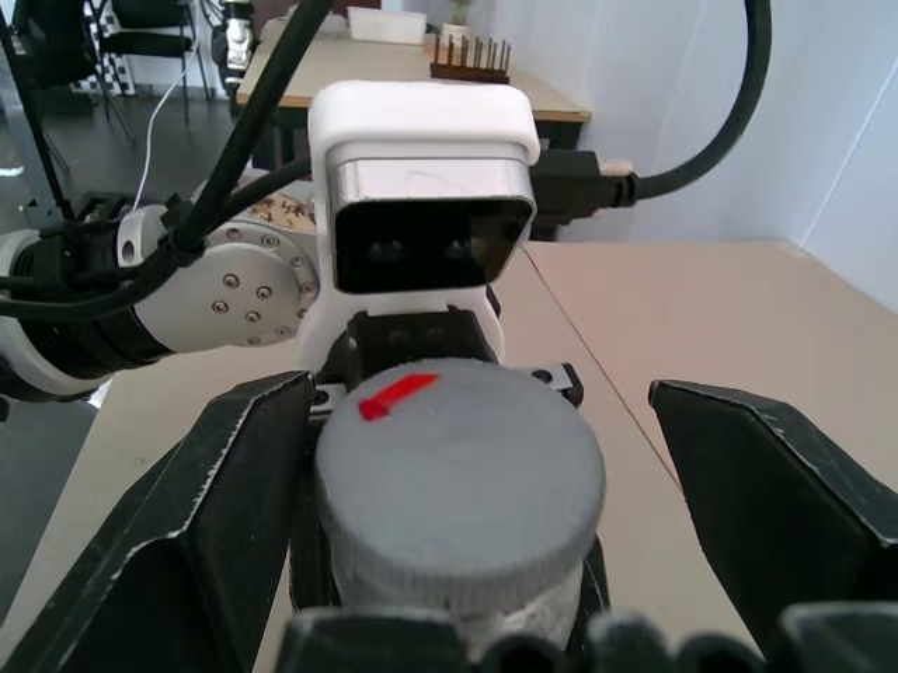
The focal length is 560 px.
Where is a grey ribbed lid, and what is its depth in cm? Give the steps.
Location: (460, 468)
Edges: (315, 464), (595, 533)
Apparent span = √((595 - 315)² + (533 - 464)²) = 288 px
Real span ≈ 4.3 cm
Depth = focal length × real span / apparent span = 560 × 4.3 / 288 = 8.4 cm
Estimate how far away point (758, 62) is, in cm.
13.4
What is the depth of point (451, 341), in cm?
14.4
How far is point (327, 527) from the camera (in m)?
0.082
